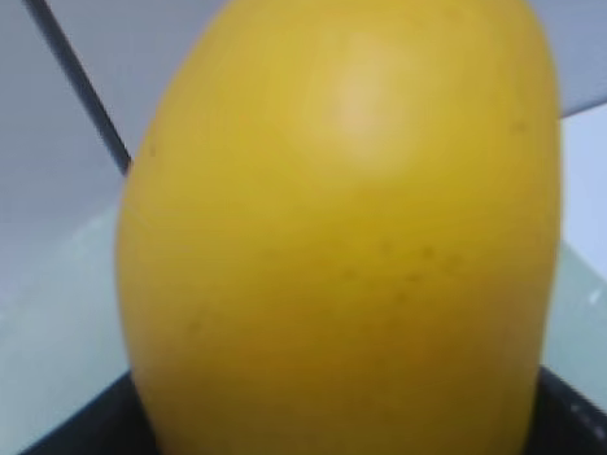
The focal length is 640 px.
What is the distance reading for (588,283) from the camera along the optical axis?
0.628 ft

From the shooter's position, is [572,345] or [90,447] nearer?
[90,447]

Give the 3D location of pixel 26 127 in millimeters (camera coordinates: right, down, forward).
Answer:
(-75, -27, 177)

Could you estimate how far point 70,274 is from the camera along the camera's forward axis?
8.09 inches

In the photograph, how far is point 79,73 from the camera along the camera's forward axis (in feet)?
0.555

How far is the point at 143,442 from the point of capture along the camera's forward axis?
0.104 metres

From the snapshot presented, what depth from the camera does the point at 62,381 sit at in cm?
19.4

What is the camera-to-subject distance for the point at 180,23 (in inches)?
6.59

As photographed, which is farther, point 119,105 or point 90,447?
point 119,105

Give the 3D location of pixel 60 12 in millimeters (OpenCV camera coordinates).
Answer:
(-57, -50, 153)

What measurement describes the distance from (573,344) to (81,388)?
0.499 ft

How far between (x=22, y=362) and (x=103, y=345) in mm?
23

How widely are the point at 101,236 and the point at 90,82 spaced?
60 millimetres

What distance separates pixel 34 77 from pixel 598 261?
0.698ft

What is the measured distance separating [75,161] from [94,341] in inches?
2.17

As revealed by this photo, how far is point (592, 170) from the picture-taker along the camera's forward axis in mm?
275

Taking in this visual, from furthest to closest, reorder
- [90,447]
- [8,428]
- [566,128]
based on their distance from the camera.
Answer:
[566,128], [8,428], [90,447]

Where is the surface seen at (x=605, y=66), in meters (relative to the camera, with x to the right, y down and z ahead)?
(0.123, -0.065, 0.259)

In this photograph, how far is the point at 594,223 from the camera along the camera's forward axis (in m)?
0.263

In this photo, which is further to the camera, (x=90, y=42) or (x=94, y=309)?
(x=94, y=309)

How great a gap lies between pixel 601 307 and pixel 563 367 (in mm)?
25

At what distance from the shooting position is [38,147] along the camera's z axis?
0.184 metres

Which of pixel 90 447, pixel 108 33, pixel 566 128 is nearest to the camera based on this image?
pixel 90 447
